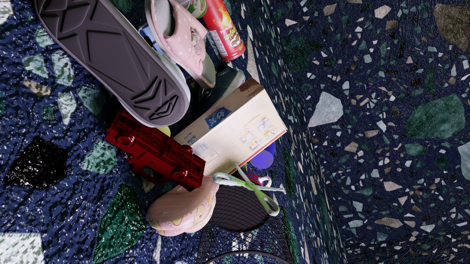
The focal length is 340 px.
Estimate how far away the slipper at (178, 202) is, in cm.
59.5
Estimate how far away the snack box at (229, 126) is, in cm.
71.8
